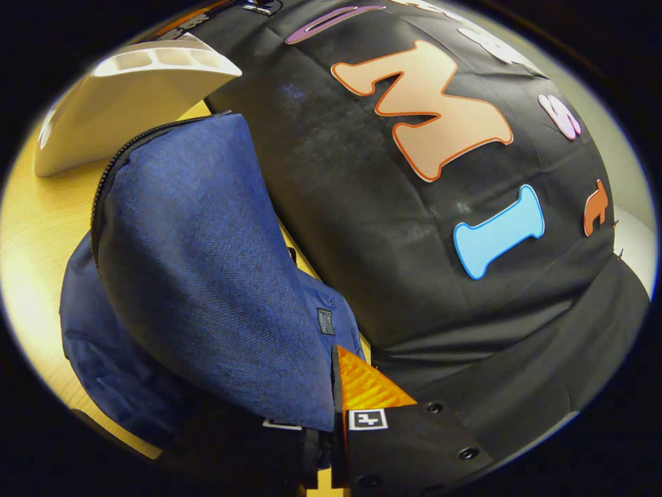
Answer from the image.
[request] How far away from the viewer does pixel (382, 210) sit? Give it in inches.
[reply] Roughly 19.1 inches
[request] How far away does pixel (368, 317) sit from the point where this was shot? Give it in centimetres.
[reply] Roughly 58.9 centimetres
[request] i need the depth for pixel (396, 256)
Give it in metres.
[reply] Roughly 0.515 metres
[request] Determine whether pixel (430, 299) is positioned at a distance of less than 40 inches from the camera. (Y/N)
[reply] Y
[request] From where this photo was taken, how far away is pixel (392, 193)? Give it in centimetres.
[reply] Roughly 46.8 centimetres
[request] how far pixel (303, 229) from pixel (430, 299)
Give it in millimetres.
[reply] Roughly 395 millimetres
